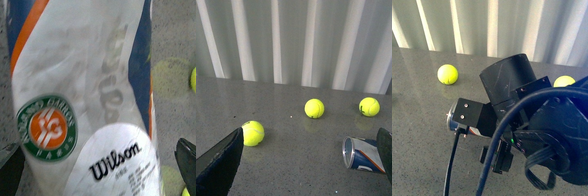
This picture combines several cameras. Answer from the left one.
Q1. How far should the fingers shift up or down, in the wrist frame, to be in line with the can @ (87,104)? Answer in cm. Just the number. Count up as positive.
A1. +2.9

Q2. Quick one: lateral offset from the jaws to the can @ (87,104)? Answer in cm. Just the number. Positive means right.
A2. -0.6

